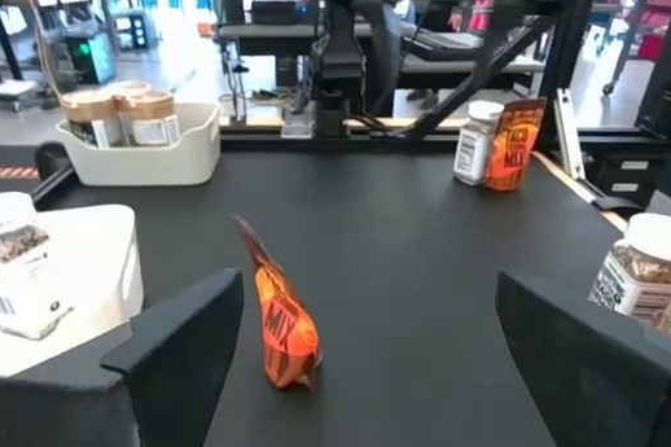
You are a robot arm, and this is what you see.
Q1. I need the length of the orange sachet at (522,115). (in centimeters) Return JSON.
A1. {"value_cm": 12.0}

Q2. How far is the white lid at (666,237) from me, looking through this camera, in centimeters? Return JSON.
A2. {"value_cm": 28.8}

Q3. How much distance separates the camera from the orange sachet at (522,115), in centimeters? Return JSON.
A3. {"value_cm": 53.4}

